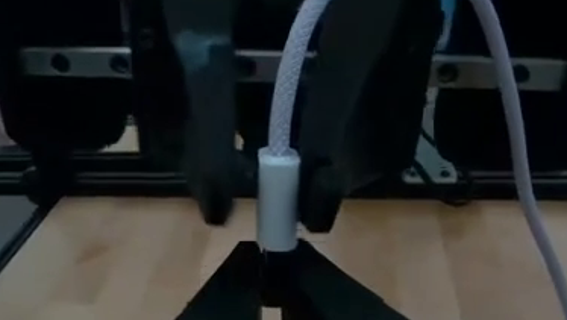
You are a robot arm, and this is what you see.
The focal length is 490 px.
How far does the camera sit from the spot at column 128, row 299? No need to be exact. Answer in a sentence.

I'd estimate 41 cm.

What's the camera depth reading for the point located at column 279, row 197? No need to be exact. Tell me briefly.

Approximately 9 cm.

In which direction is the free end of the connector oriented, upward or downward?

Downward

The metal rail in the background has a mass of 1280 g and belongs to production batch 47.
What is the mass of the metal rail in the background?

The metal rail has a mass of 1280 g.

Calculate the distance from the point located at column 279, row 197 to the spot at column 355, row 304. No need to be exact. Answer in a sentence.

I get 3 cm.

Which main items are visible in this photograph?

Cable with connector, black gripper parts, metal rail, tabletop

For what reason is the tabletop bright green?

The tabletop is not bright green; it is a light wood colour.

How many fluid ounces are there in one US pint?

There are 16 US fluid ounces in one US pint.

